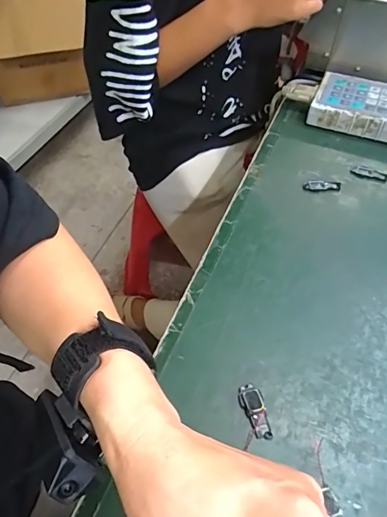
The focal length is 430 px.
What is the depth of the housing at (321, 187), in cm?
47.4
